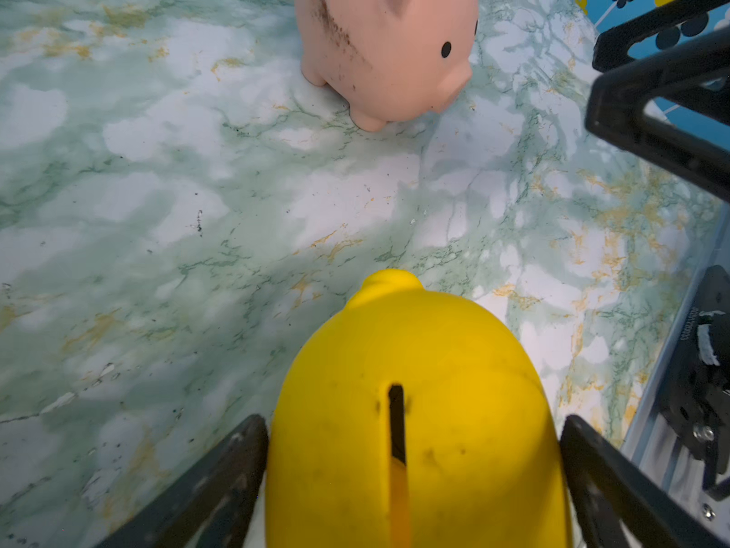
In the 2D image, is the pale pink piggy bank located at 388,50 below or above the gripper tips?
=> Above.
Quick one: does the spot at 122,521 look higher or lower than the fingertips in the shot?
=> Lower.
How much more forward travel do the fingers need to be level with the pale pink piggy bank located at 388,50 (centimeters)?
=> 13.3 cm.
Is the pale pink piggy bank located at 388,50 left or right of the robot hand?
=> Left.
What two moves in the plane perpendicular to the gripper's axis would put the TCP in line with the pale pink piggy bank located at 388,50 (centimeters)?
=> Left: 1.0 cm, up: 10.7 cm.
